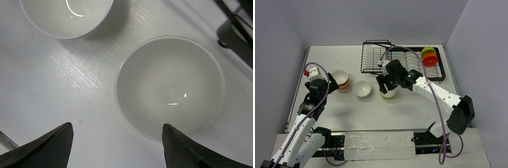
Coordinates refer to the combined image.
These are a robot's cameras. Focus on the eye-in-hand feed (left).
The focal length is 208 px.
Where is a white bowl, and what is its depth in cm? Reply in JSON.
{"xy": [169, 84], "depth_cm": 29.6}
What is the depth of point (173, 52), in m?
0.249
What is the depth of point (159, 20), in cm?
28.3
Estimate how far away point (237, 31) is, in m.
0.210
